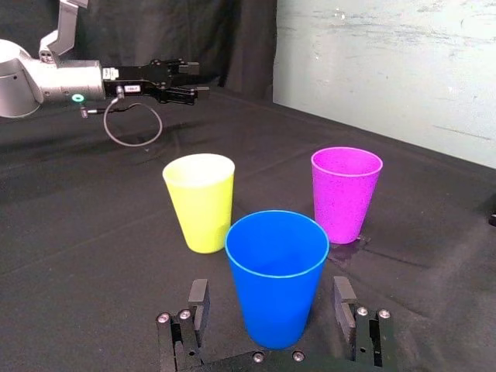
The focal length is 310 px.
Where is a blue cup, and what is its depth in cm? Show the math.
Position in the image: (276, 248)
Edges: (249, 334), (287, 211)
Size in pixels = √((287 − 249)² + (334 − 211)²) = 129 px
Real size ≈ 9.2 cm
Distance from the camera = focal length × real size / size in pixels = 310 × 9.2 / 129 = 22.1 cm
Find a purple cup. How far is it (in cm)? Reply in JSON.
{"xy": [345, 201], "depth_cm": 26.8}
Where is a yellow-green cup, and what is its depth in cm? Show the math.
Position in the image: (187, 177)
Edges: (198, 153), (198, 252)
Size in pixels = 252 − 153 = 99 px
Real size ≈ 9.5 cm
Distance from the camera = focal length × real size / size in pixels = 310 × 9.5 / 99 = 29.7 cm
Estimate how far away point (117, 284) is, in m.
0.27
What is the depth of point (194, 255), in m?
0.30
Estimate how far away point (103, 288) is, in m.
0.26
